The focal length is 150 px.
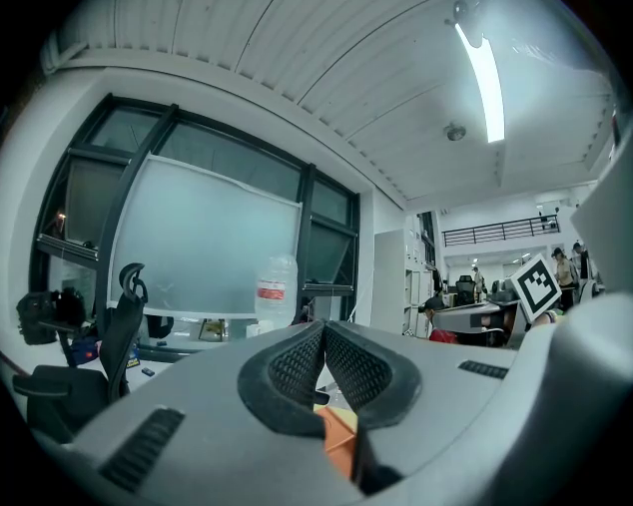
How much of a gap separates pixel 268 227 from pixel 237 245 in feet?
1.149

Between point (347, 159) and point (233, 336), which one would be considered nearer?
point (233, 336)

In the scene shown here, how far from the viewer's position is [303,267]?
1543mm

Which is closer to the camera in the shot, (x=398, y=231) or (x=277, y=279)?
(x=277, y=279)

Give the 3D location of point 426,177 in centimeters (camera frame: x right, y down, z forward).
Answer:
(178.5, -122.9, 196.4)

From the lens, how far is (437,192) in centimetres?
225.5

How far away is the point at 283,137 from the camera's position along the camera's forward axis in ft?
4.382

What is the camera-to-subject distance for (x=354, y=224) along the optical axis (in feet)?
7.328

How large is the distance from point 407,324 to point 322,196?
2.028 meters

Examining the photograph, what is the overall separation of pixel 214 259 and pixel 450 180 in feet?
11.138

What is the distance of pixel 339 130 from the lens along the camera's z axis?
4.832 ft

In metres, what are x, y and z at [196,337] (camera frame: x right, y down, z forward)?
(-1.048, 0.743, 1.019)

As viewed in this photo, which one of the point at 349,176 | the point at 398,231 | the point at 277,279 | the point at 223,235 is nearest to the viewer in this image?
the point at 277,279

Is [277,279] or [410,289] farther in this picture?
[410,289]

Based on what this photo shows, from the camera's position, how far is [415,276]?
1682 millimetres

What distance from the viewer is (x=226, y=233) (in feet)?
3.913

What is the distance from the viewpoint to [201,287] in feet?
3.405

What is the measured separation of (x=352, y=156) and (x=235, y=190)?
1.484 m

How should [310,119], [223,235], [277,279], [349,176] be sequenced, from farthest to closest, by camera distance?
[349,176]
[310,119]
[223,235]
[277,279]

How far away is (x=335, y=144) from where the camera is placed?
1555 mm

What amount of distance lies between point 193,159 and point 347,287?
2282 millimetres

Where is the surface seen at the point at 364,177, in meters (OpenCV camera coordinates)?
(0.690, -1.086, 1.965)

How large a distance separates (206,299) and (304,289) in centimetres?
91.0
